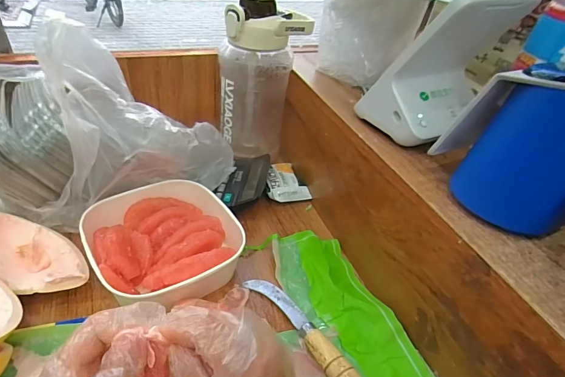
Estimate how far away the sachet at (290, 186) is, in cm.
54.1
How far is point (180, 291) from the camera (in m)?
0.399
